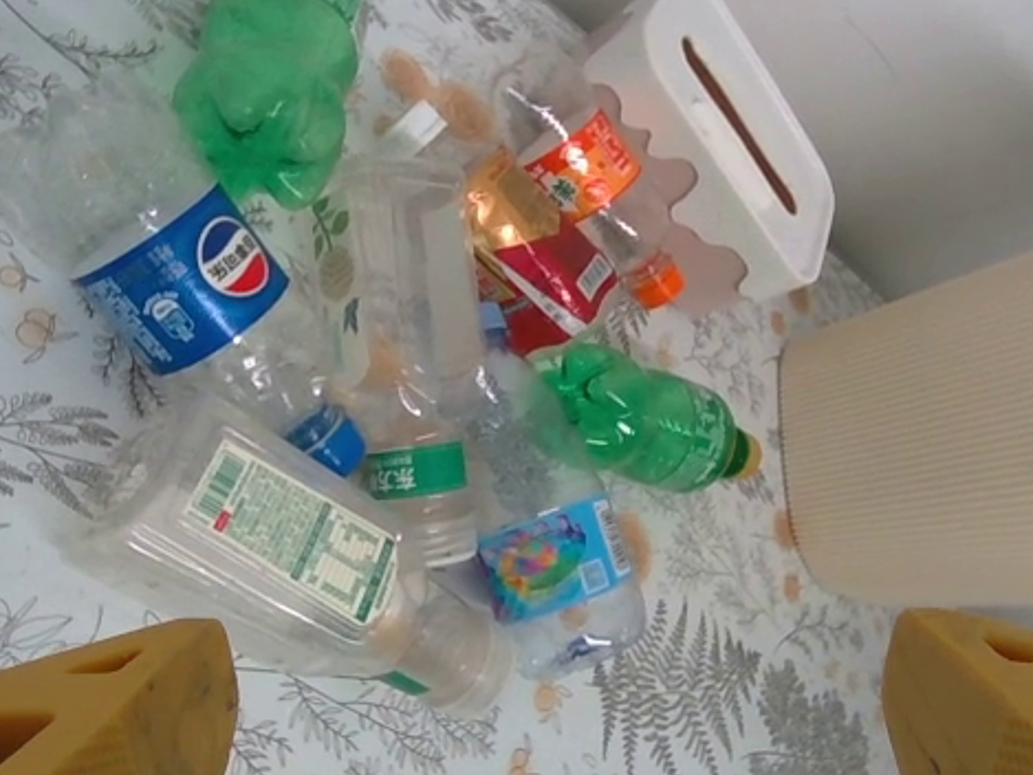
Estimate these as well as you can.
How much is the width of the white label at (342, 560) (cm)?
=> It's about 2.6cm across.
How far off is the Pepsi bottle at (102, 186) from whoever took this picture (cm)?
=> 25.7cm from the camera.
